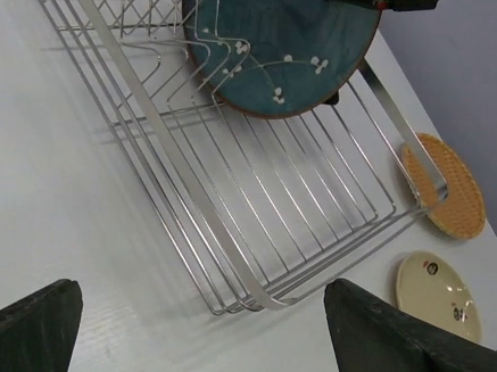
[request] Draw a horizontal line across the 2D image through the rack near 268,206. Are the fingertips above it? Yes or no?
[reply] no
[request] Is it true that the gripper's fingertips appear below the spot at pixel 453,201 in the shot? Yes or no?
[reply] yes
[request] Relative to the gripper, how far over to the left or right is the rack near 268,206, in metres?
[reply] right: 0.059 m
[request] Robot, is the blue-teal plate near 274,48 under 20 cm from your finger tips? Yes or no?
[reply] no
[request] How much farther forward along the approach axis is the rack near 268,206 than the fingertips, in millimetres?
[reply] 248 mm
